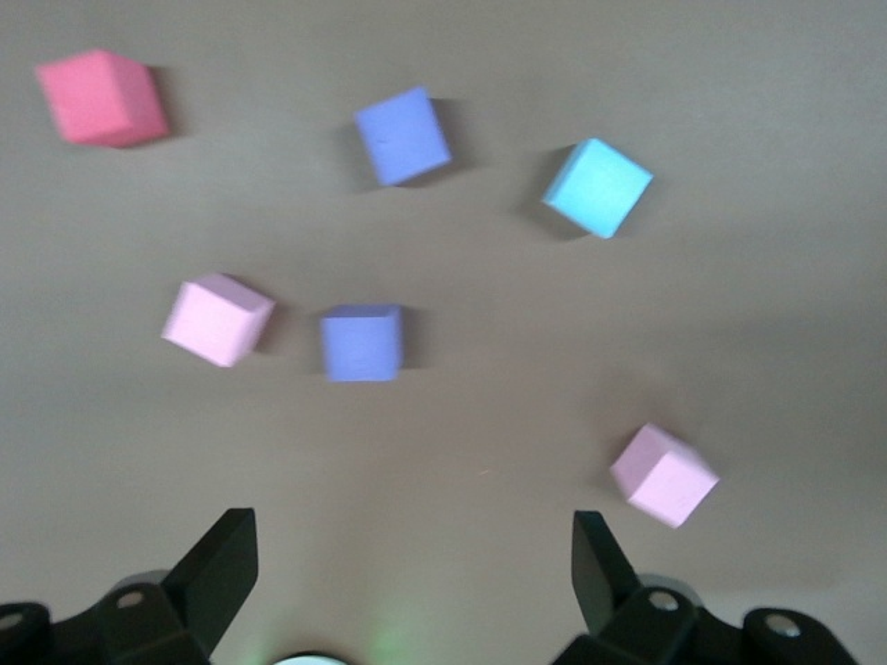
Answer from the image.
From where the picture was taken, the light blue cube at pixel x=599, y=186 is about 44.1 centimeters away.
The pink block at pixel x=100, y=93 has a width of 8.3 centimeters.
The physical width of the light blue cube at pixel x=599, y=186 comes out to 6.6 centimeters.
